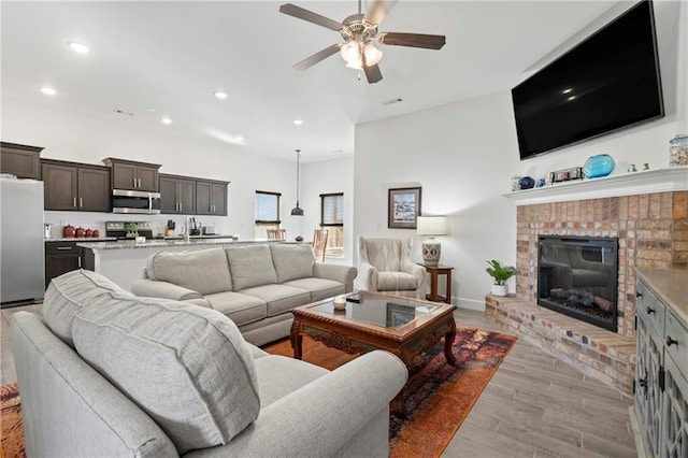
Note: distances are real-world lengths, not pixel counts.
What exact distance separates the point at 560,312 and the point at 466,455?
2177 millimetres

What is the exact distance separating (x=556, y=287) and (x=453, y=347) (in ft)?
4.33

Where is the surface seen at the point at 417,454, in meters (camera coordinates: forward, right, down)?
(1.64, 0.37, 1.14)

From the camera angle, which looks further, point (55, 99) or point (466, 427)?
point (55, 99)

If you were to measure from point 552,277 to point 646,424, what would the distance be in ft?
6.61

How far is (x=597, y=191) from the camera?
2.85 metres

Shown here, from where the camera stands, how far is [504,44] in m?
3.15

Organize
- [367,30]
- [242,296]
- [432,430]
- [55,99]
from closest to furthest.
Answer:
[432,430] < [367,30] < [242,296] < [55,99]

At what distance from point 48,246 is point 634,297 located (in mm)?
6971

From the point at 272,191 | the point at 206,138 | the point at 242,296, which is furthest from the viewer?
the point at 272,191

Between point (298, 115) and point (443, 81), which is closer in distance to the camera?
point (443, 81)

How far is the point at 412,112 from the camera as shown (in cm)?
504

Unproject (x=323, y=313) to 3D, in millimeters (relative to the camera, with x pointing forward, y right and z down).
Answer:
(2469, -160, 646)

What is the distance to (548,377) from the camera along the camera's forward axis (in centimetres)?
245

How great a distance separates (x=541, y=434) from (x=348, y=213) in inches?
261

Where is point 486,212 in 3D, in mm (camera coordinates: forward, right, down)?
(4355, 1923, -225)

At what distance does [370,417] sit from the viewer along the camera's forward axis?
1.03 metres

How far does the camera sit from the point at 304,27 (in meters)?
2.91

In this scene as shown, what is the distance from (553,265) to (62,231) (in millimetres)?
7050

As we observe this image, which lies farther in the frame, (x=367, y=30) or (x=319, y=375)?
(x=367, y=30)

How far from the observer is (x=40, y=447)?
1.16 metres

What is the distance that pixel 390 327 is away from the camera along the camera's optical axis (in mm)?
2162

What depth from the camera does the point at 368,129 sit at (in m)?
5.59
